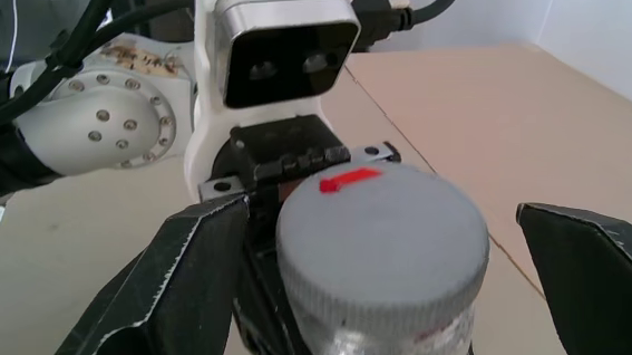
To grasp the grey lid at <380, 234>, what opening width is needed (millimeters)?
47 mm or so.
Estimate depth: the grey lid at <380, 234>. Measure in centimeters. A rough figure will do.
It's roughly 10 cm from the lens.
